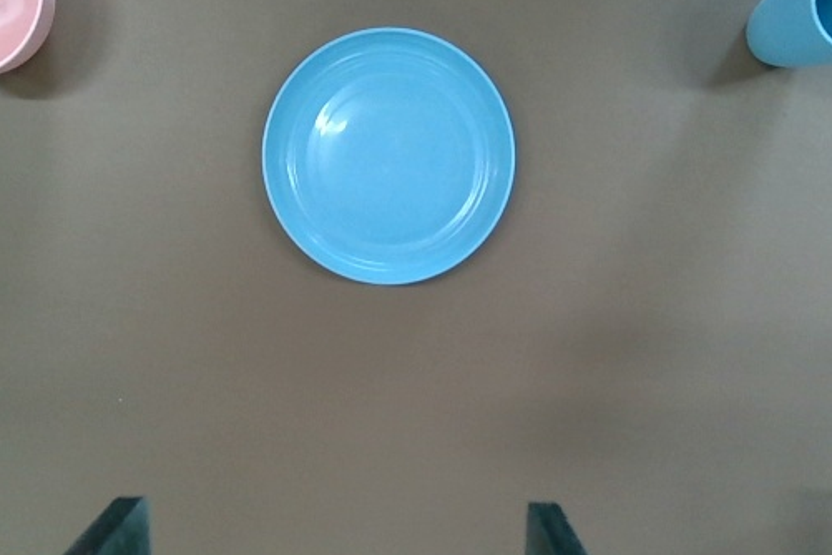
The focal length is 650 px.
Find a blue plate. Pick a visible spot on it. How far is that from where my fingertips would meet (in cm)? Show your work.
Where the fingertips would meet: pixel (343, 517), depth ≈ 16.4 cm
Blue plate: pixel (387, 135), depth ≈ 52.3 cm
Ahead = object depth − fingertip depth = 52.3 − 16.4 = 35.9 cm
Right of the fingertips ≈ 1.2 cm
Down from the fingertips ≈ -18.0 cm
Distance = √(ahead² + right² + down²) = √(35.9² + 1.2² + (-18.0)²) = 40.2 cm
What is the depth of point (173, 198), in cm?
54.0
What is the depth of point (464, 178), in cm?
52.6
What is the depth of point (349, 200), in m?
0.531
